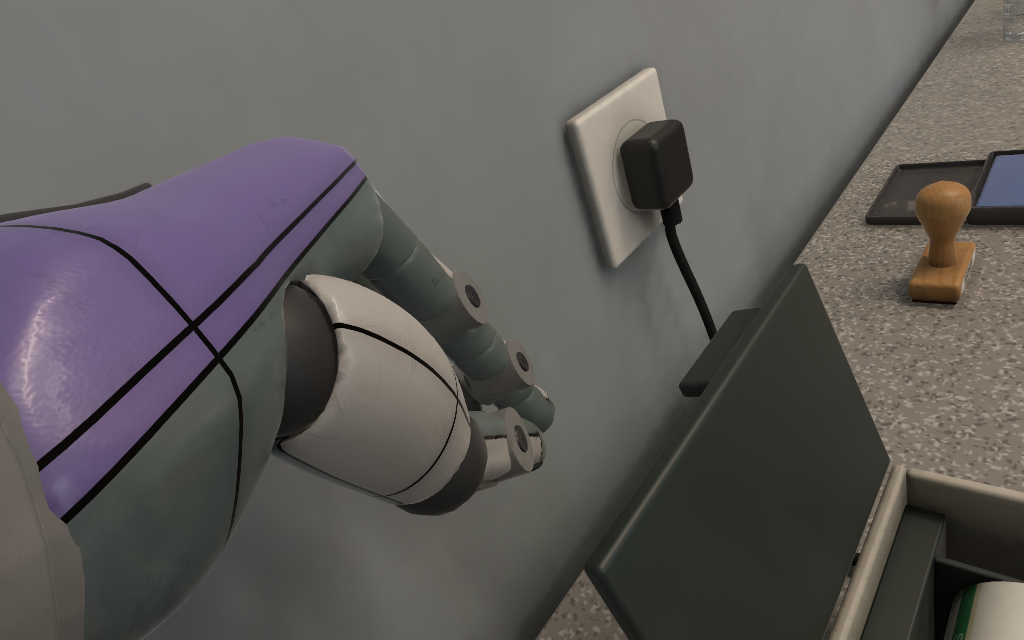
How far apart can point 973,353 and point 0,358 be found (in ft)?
1.534

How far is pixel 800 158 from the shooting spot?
1.842 ft

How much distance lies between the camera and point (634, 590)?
5.92 inches

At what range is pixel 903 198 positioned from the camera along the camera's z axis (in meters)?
0.567

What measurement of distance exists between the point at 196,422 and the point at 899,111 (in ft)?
2.850

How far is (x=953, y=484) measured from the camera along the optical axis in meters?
0.235

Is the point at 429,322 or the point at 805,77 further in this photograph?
the point at 805,77

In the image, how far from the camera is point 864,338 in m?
0.433

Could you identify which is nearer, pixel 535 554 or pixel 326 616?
pixel 326 616

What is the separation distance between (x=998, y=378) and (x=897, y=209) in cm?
23.3

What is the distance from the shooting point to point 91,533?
2.14 inches

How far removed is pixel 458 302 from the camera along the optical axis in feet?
0.517

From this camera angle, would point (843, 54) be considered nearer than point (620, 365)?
No

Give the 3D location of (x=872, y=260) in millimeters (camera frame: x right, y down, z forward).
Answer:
(285, -47, 507)

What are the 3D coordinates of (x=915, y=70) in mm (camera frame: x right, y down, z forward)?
(525, -324, 834)

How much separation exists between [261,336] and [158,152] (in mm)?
141

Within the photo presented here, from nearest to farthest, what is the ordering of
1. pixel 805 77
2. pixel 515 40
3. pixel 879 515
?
1. pixel 879 515
2. pixel 515 40
3. pixel 805 77

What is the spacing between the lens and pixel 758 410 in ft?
0.635

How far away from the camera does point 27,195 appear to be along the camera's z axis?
16.4 cm

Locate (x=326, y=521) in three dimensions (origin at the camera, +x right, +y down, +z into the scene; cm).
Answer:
(-6.9, 7.5, 23.9)

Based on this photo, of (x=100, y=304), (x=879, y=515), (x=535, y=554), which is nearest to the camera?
(x=100, y=304)

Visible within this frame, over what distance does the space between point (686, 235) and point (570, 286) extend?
0.418ft

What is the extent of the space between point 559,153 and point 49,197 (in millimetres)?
215
